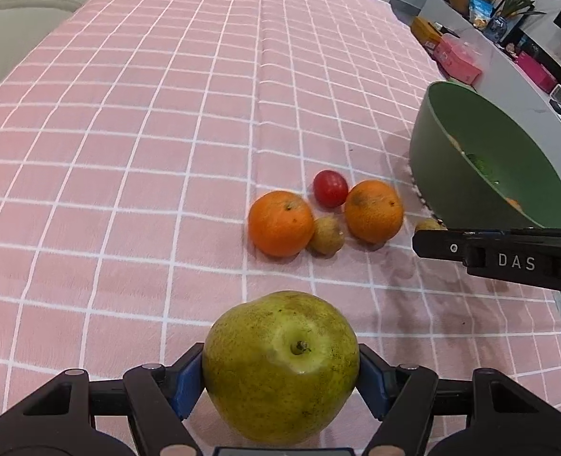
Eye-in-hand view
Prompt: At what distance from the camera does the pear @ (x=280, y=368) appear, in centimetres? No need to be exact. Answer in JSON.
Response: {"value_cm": 10}

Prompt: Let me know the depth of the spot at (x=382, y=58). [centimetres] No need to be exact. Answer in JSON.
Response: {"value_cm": 52}

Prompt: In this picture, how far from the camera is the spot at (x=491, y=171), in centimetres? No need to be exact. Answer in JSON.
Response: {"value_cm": 39}

